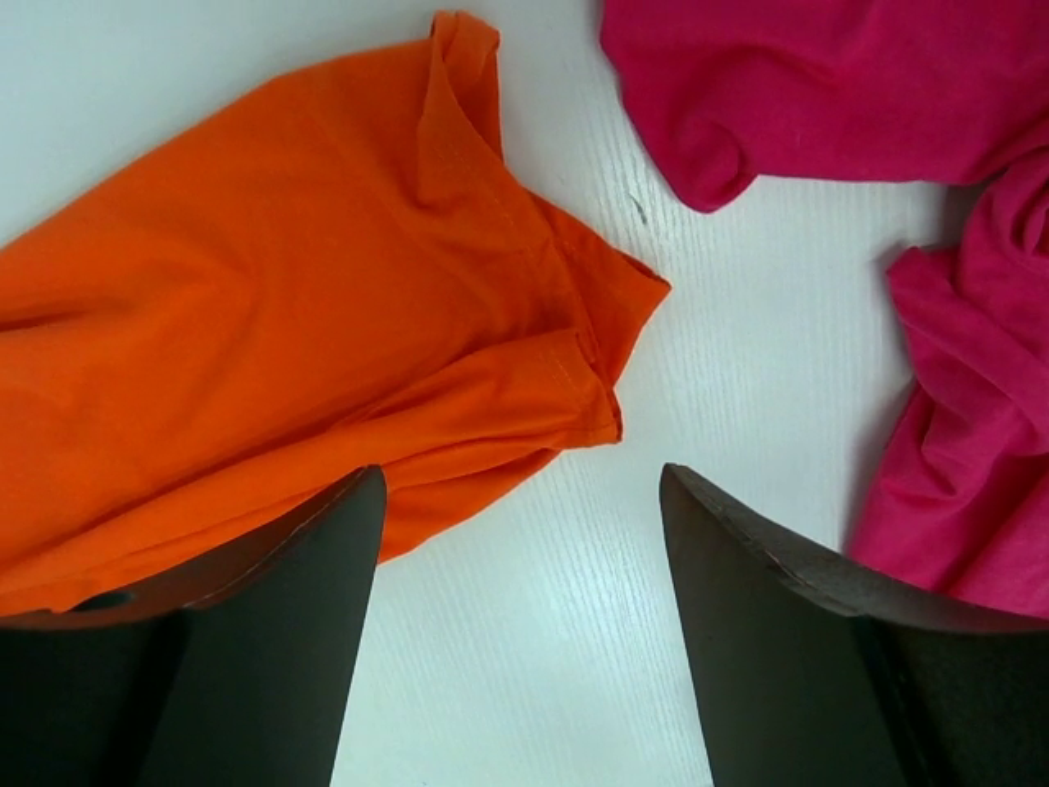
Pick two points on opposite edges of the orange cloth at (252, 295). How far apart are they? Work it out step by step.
True size ≈ 21.2 cm
Opposite edges: (171, 141), (390, 556)
Size in pixels = √((390 − 171)² + (556 − 141)²) = 469 px
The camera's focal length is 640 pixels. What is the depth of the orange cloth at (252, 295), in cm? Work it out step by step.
Distance from the camera = focal length × true size ÷ size in pixels = 640 × 21.2 ÷ 469 = 28.9 cm
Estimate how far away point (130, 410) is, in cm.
30.8
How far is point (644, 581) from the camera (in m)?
0.36
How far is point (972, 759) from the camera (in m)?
0.05
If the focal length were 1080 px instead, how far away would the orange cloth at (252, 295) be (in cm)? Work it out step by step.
Distance from the camera = focal length × true size ÷ size in pixels = 1080 × 21.2 ÷ 469 = 48.8 cm
